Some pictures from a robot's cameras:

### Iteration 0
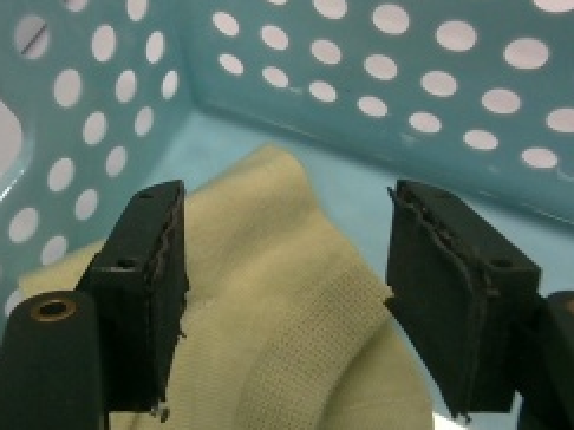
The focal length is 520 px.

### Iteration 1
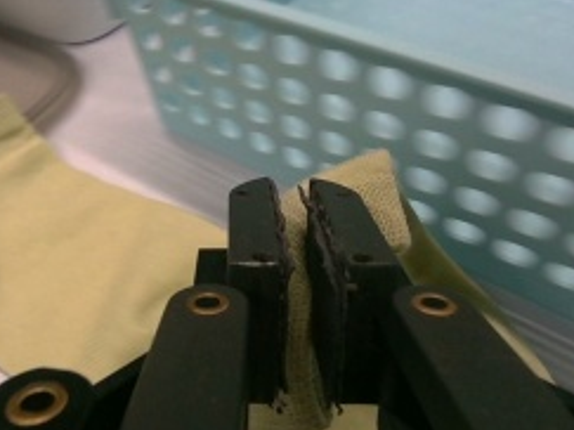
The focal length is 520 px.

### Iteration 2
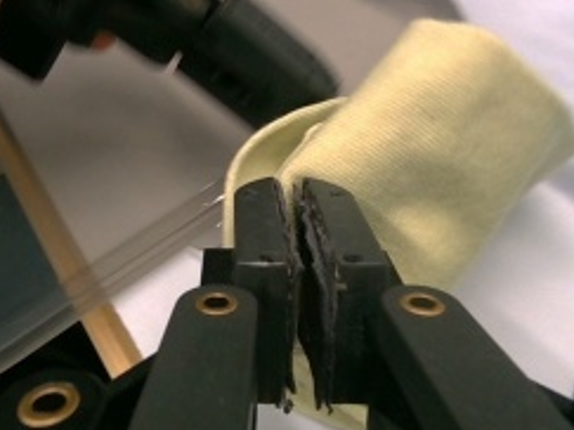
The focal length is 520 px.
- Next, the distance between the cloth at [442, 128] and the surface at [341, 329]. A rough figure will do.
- About 42 millimetres
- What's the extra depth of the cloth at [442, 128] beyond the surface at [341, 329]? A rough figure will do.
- About 21 millimetres
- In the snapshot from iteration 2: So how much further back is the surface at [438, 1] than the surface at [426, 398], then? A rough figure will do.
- About 149 millimetres
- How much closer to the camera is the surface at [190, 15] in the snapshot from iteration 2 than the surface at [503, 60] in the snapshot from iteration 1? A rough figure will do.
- 122 millimetres
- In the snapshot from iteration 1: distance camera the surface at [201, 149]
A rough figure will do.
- About 216 millimetres
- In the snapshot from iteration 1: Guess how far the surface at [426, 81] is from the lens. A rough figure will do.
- About 127 millimetres
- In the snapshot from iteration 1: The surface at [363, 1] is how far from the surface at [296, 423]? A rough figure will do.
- About 245 millimetres
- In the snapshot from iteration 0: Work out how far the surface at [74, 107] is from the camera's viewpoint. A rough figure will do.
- About 118 millimetres
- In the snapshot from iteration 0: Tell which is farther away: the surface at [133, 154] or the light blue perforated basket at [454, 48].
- The surface at [133, 154]
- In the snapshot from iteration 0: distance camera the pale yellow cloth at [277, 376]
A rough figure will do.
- About 117 millimetres
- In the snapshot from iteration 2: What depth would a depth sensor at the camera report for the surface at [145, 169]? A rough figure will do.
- About 169 millimetres
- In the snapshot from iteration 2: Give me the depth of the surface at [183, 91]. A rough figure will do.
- About 190 millimetres
